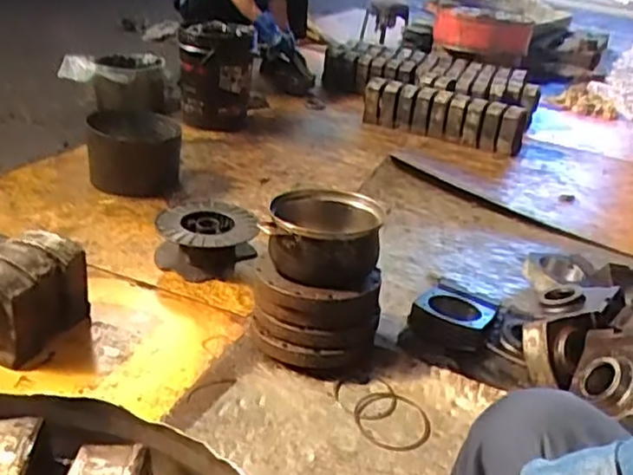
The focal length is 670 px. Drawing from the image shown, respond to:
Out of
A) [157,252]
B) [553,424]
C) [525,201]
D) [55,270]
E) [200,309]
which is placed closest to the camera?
[553,424]

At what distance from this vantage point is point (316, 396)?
1.268 m

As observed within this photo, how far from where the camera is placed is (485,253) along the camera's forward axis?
1.957 metres

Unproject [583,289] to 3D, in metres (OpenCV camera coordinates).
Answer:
(0.646, 0.125, 1.628)

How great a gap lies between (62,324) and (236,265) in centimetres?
45.8

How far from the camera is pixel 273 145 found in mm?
2675

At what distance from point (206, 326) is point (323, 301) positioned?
33.3cm

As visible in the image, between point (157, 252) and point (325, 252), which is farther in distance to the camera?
point (157, 252)

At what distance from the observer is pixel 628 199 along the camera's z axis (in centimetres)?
245.4

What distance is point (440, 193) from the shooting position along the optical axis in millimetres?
2219

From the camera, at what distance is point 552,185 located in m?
2.633

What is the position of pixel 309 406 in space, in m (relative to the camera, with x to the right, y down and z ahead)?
(-0.014, 0.312, 1.241)

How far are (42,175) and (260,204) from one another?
72.8 cm

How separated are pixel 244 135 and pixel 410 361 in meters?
1.564

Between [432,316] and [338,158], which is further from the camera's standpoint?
[338,158]

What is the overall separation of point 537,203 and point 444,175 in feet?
1.173

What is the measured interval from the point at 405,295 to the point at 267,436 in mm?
616

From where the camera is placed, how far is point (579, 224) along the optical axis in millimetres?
2283

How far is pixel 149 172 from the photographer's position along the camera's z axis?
1.995 m

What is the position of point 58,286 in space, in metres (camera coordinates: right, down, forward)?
(-0.537, 0.102, 1.397)

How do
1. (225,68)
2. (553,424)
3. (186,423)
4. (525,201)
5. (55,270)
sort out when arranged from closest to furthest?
1. (553,424)
2. (186,423)
3. (55,270)
4. (525,201)
5. (225,68)

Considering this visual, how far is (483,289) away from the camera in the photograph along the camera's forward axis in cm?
182.7

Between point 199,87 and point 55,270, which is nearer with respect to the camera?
point 55,270
